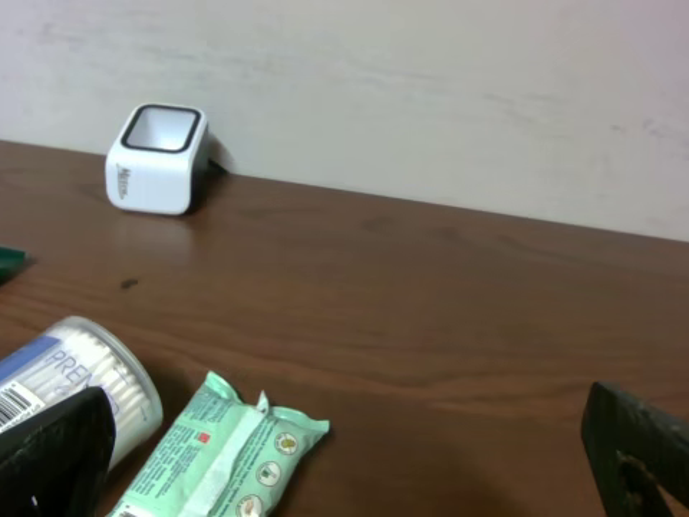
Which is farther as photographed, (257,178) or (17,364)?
(257,178)

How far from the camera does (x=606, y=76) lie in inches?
20.73

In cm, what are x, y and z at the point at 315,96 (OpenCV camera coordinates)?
(-3.6, -19.7, 56.6)

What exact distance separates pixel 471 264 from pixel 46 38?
572 millimetres

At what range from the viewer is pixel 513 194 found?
1.986ft

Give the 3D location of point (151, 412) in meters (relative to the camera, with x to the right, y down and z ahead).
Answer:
(-0.099, 0.079, 0.238)

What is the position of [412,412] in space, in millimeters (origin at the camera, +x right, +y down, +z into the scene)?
(46, 104, 314)

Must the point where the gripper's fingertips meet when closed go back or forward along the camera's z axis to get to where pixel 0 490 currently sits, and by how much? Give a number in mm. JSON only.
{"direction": "back", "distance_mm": 30}

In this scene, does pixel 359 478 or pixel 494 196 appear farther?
pixel 494 196

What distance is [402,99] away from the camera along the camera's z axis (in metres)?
0.558

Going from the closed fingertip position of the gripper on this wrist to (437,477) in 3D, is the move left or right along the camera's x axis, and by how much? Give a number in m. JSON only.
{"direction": "right", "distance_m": 0.056}

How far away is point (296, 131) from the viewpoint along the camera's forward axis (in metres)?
0.589

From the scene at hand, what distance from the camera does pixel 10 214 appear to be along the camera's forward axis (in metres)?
0.463

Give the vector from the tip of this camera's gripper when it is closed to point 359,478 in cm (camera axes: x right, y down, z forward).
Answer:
(1.0, 9.2, 17.2)

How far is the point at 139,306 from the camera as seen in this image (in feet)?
1.211

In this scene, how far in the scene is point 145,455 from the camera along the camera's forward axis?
0.255m

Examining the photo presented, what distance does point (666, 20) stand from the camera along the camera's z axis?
0.495m

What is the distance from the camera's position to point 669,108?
1.765 ft

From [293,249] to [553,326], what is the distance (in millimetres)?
257

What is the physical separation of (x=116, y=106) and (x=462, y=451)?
22.39 inches

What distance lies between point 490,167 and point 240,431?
466 mm

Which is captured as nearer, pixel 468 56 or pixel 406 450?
pixel 406 450

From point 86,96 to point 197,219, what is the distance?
0.251 meters

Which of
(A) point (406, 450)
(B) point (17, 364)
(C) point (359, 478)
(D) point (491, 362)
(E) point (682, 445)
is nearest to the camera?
(E) point (682, 445)

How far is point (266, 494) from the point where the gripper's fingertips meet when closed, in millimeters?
158

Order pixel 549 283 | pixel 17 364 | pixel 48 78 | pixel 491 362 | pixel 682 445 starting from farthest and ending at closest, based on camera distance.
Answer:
pixel 48 78 > pixel 549 283 > pixel 491 362 > pixel 17 364 > pixel 682 445

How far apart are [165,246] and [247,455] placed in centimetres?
27.1
